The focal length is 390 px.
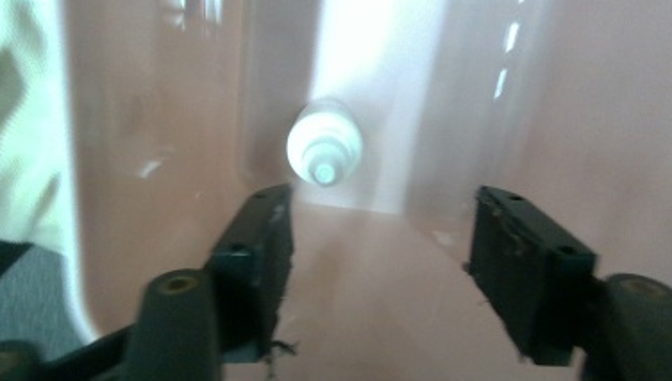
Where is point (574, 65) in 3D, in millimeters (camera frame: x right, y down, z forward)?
(118, -62, 190)

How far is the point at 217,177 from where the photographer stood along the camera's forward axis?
19.9cm

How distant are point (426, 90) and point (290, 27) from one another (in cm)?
7.3

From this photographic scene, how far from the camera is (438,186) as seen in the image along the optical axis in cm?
21.3

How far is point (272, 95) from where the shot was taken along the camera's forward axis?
0.196m

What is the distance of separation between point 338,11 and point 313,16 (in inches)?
0.47

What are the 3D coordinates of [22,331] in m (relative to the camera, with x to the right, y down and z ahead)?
(-0.758, 0.342, 0.943)

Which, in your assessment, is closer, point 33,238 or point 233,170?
point 233,170

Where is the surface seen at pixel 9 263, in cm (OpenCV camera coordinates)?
(-33.7, 7.6, 40.4)

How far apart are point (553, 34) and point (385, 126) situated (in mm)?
91

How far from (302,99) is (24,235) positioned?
0.225 meters

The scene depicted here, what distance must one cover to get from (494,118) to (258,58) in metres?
0.123

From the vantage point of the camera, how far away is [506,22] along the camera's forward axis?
0.185 metres

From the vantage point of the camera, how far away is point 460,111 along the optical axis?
199 mm

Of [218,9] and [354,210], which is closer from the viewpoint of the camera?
[218,9]

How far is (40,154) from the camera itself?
0.236 meters

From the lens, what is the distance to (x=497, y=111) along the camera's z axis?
199 millimetres

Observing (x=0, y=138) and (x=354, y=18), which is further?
(x=0, y=138)

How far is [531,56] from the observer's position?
190 millimetres

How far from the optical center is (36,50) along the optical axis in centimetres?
21.9

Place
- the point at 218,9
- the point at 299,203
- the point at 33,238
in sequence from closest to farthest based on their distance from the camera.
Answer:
the point at 218,9 < the point at 299,203 < the point at 33,238

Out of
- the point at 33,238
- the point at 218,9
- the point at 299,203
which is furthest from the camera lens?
the point at 33,238

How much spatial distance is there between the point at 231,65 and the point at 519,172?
160 mm
